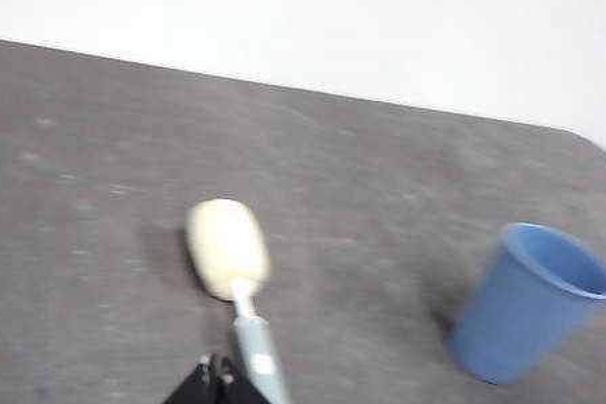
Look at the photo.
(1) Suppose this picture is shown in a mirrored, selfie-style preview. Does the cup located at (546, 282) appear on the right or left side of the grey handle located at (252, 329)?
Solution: Left.
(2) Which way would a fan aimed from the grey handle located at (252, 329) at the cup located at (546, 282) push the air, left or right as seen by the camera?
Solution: Right.
